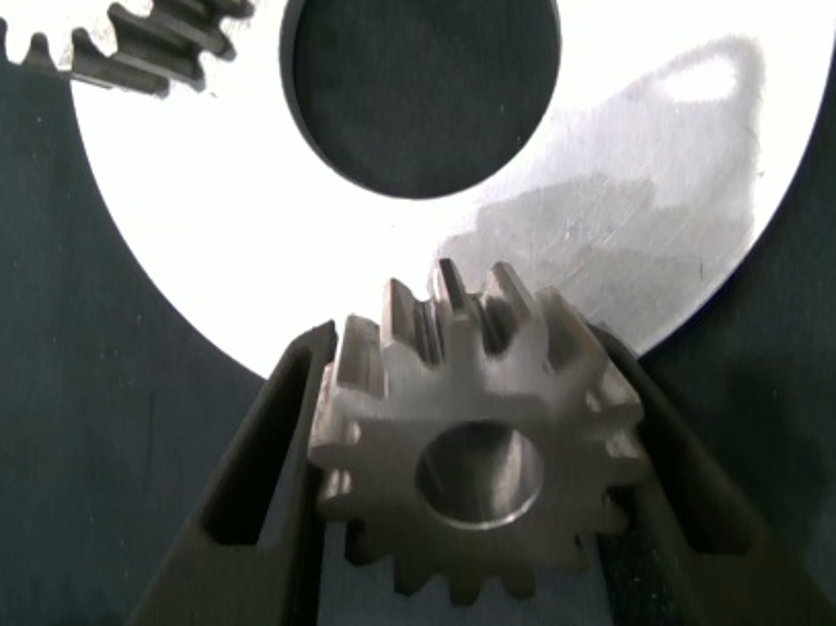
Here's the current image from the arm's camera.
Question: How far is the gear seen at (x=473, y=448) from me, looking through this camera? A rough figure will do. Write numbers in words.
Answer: Nine centimetres

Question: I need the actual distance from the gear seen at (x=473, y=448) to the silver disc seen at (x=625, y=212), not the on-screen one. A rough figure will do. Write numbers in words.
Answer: Six centimetres

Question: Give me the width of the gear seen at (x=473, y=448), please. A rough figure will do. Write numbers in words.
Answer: Four centimetres

